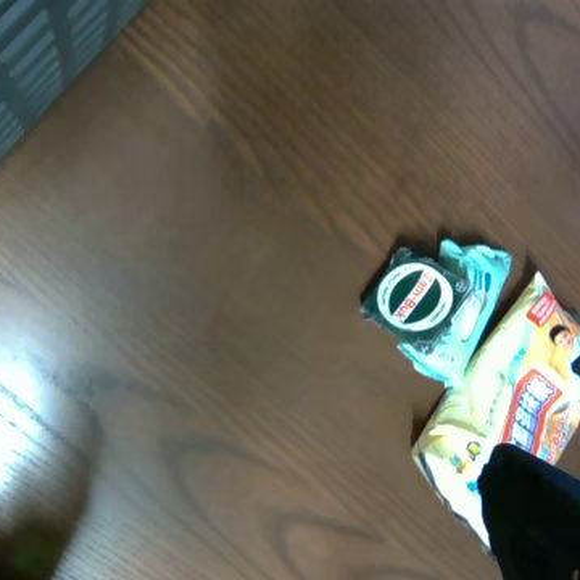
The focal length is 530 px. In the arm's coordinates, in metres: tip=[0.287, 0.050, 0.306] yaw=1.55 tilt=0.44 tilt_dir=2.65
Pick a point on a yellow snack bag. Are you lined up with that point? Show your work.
Yellow snack bag: at (540, 364)
Where the gripper would land: (136, 307)
Offset right in the picture ~ 0.331 m
Offset up in the picture ~ -0.048 m
Picture right, in the arm's axes = (cos(yaw), sin(yaw)) = (cos(1.55), sin(1.55)) = (0.021, 1.000)
Picture up, in the arm's axes = (-sin(yaw), cos(yaw)) = (-1.000, 0.021)
Move = offset right * picture right + offset up * picture up = 0.331 * (0.021, 1.000) + (-0.048) * (-1.000, 0.021) = (0.055, 0.330) m
Goal = tip + move = (0.287, 0.050) + (0.055, 0.330) = (0.342, 0.380) m
Distance to move = sqrt(0.055**2 + 0.330**2) = 0.335 m
Lined up (within 0.02 m)? 0.335 >= 0.02, so no
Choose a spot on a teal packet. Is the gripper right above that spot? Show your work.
Teal packet: at (476, 263)
Where the gripper would land: (136, 307)
Offset right in the picture ~ 0.267 m
Offset up in the picture ~ 0.037 m
Picture right, in the arm's axes = (cos(yaw), sin(yaw)) = (cos(1.55), sin(1.55)) = (0.021, 1.000)
Picture up, in the arm's axes = (-sin(yaw), cos(yaw)) = (-1.000, 0.021)
Move = offset right * picture right + offset up * picture up = 0.267 * (0.021, 1.000) + 0.037 * (-1.000, 0.021) = (-0.031, 0.268) m
Goal = tip + move = (0.287, 0.050) + (-0.031, 0.268) = (0.256, 0.318) m
Distance to move = sqrt((-0.031)**2 + 0.268**2) = 0.270 m
Lined up (within 0.02 m)? 0.270 >= 0.02, so no
